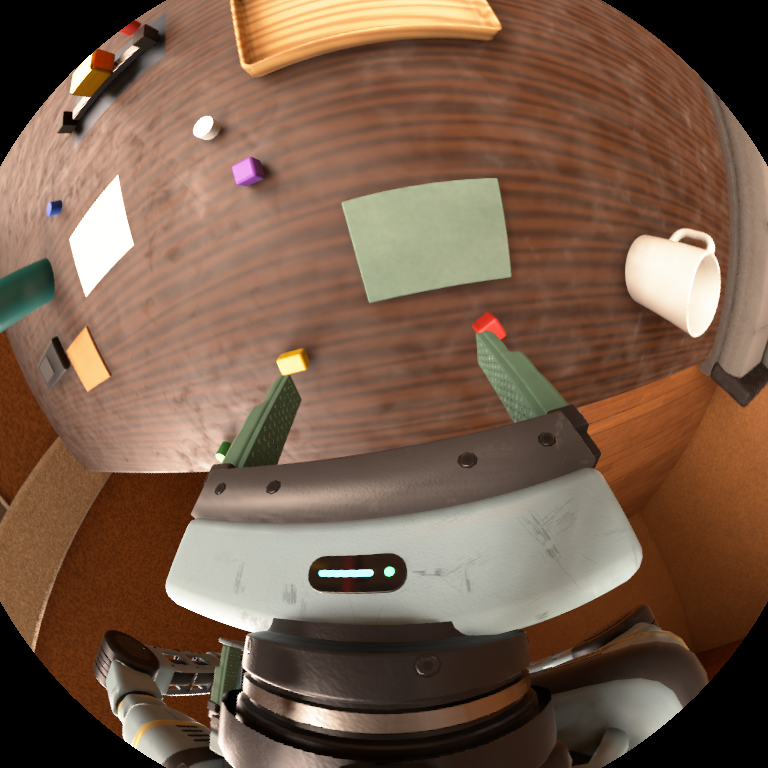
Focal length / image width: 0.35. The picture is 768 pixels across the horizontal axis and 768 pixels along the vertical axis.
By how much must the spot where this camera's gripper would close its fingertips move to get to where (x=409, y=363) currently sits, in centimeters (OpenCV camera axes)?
(2.5, -1.1, 10.5)

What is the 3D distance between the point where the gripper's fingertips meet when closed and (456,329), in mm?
117

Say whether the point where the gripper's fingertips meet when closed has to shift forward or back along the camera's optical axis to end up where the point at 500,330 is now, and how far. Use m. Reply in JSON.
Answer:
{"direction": "forward", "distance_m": 0.062}

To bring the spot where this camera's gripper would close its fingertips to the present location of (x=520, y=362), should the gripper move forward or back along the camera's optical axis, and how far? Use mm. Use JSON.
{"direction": "back", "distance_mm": 47}

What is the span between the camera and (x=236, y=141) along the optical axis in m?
0.135

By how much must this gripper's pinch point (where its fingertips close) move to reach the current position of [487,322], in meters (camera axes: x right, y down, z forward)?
(0.090, -0.044, 0.062)

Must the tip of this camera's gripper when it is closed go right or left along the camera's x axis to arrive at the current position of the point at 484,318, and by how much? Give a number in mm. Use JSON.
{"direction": "right", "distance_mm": 91}

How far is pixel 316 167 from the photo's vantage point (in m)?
0.158

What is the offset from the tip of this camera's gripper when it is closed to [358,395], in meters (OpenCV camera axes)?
(-0.026, 0.021, 0.125)

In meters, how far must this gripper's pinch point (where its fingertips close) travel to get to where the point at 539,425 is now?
0.103

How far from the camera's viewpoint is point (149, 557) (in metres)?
0.791

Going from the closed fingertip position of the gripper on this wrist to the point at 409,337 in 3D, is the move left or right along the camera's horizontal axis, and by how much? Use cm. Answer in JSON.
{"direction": "right", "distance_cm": 2.4}

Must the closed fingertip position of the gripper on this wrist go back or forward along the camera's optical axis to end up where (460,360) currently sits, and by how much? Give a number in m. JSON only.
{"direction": "forward", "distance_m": 0.103}

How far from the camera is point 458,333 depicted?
24.0 centimetres

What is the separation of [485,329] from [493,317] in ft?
0.044

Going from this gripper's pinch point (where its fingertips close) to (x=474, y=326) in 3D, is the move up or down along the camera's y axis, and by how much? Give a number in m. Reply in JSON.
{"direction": "up", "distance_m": 0.042}

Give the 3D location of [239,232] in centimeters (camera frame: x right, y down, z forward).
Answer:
(-12.7, -13.3, 18.3)

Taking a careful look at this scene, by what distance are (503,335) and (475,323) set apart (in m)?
0.028

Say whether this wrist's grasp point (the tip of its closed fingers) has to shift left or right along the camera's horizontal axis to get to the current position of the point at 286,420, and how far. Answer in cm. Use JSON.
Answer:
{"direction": "left", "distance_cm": 5.3}

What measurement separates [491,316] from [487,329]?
1.3 centimetres
